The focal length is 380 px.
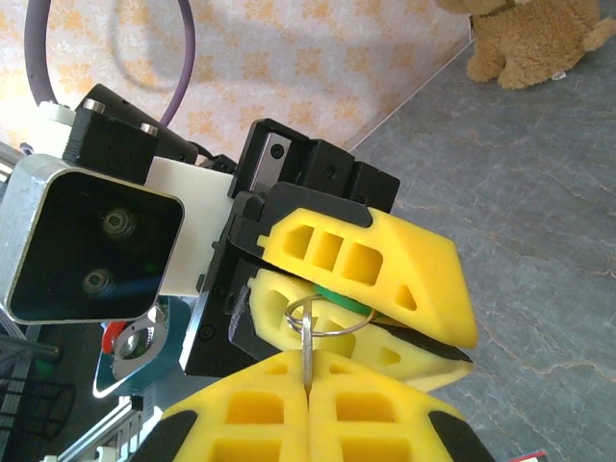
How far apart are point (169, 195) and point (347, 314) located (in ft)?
0.229

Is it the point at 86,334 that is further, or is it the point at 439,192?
the point at 86,334

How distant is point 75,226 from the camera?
0.338ft

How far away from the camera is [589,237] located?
0.400m

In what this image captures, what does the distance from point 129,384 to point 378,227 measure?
82.6 cm

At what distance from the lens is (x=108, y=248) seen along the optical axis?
11.2 centimetres

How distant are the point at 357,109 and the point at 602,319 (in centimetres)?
55.2

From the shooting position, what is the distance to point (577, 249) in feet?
1.319

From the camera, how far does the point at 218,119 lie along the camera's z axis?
2.273 feet

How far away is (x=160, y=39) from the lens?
57.7cm

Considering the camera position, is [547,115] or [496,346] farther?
[547,115]

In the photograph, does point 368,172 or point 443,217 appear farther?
point 443,217

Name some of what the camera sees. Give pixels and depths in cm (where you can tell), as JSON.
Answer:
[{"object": "keyring", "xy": [339, 333]}, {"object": "green key", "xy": [339, 297], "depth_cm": 10.4}, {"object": "silver key", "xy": [306, 348], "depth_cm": 8.0}]

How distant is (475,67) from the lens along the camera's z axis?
58.6 cm

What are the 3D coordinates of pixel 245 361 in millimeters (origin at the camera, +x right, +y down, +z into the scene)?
(-26, 53, 148)

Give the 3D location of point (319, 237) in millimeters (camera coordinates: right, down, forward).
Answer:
(2, 3, 112)

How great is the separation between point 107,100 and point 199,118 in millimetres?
534

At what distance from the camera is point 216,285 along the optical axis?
137mm
